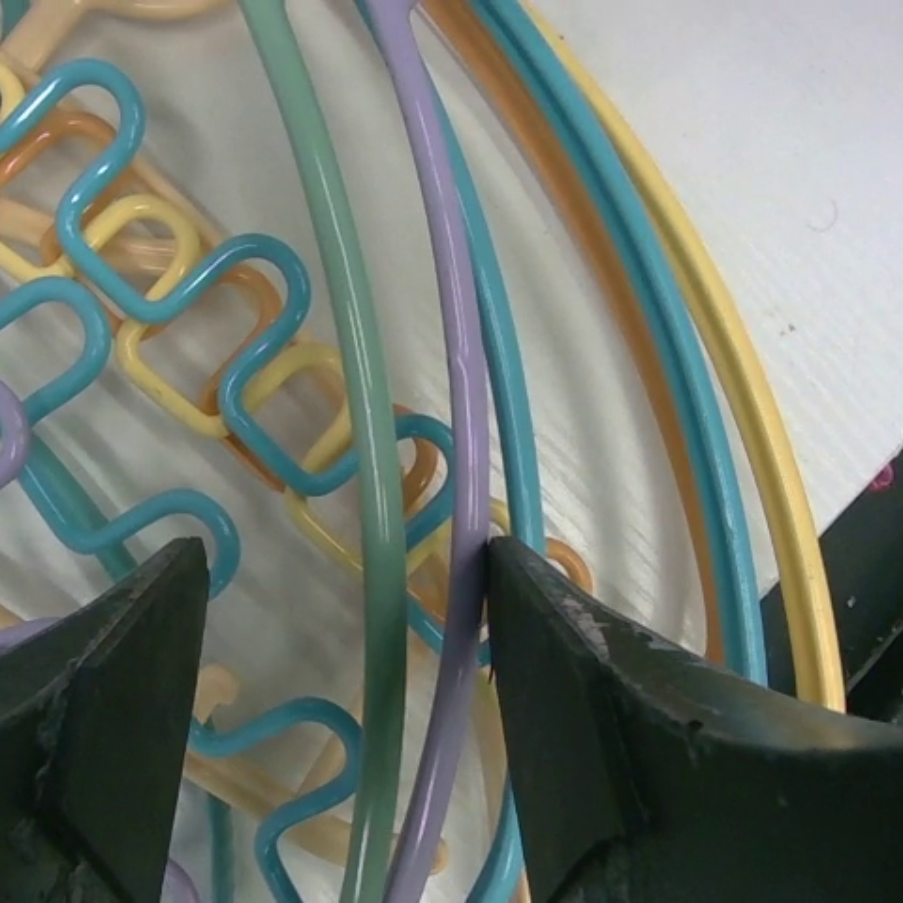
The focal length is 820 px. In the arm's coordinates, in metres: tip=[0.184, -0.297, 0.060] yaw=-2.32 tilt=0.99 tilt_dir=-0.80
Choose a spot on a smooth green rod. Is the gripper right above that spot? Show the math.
Smooth green rod: at (384, 640)
Going straight down, the gripper lands at: (333, 552)
Offset right in the image ≈ 0.008 m
Offset up in the image ≈ -0.017 m
Image right, in the arm's axes = (cos(yaw), sin(yaw)) = (cos(-2.32), sin(-2.32)) = (-0.681, -0.732)
Image up, in the arm's axes = (-sin(yaw), cos(yaw)) = (0.732, -0.681)
Move = offset right * image right + offset up * image up = 0.008 * (-0.681, -0.732) + (-0.017) * (0.732, -0.681) = (-0.018, 0.006) m
Goal = tip + move = (0.184, -0.297) + (-0.018, 0.006) = (0.166, -0.291) m
Length of the move = sqrt((-0.018)^2 + 0.006^2) = 0.019 m
Lined up (within 0.02 m)? 0.019 < 0.02, so yes
